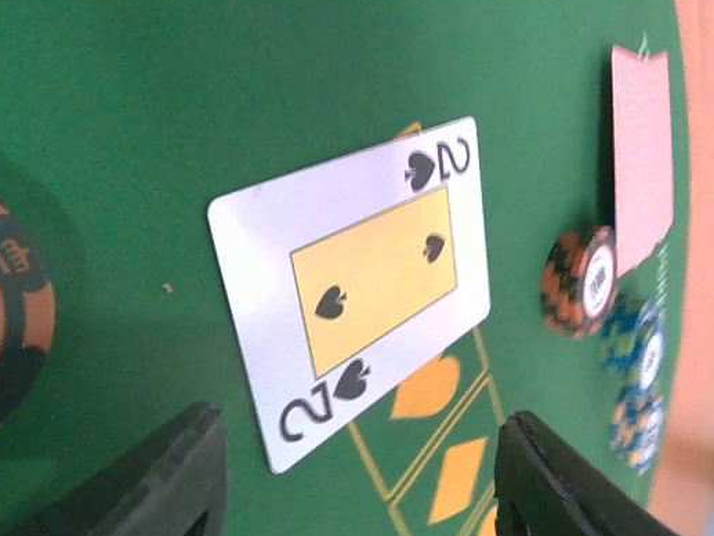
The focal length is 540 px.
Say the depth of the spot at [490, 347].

About 18.0 cm.

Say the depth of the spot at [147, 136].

About 9.0 cm.

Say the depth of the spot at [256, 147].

About 10.5 cm.

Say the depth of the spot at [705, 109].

About 32.8 cm.

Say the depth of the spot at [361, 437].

About 14.0 cm.

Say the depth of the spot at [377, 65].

About 12.5 cm.

